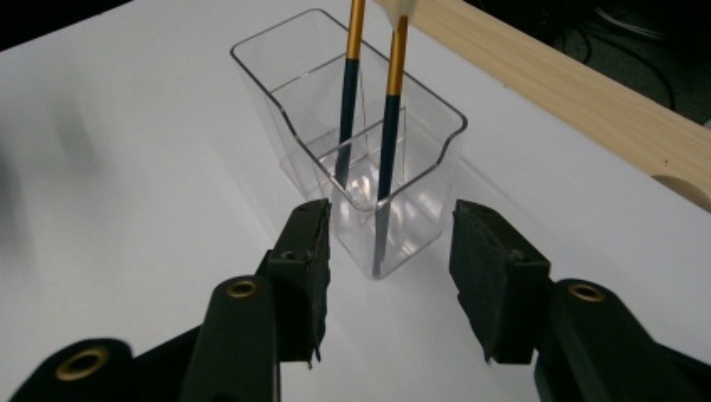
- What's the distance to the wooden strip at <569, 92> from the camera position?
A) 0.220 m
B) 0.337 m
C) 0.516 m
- B
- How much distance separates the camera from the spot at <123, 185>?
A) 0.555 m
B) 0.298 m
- B
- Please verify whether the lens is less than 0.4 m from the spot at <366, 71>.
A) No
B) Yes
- B
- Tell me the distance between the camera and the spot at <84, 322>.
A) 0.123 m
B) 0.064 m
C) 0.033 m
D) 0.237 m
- D
